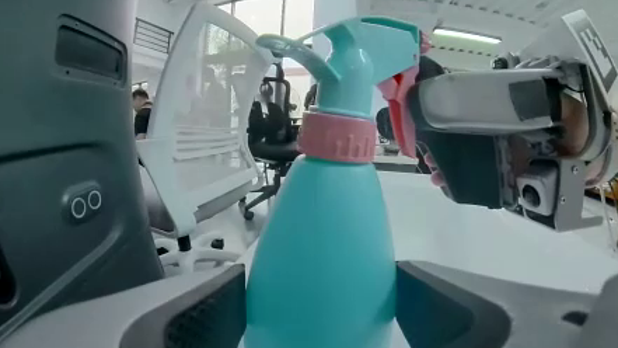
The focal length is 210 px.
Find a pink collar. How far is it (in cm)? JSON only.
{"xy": [337, 141], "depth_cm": 6.6}
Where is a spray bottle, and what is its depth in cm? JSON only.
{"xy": [318, 230], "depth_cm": 6.4}
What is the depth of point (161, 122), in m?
0.408
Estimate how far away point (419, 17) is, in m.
2.680
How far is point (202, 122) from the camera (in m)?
0.546
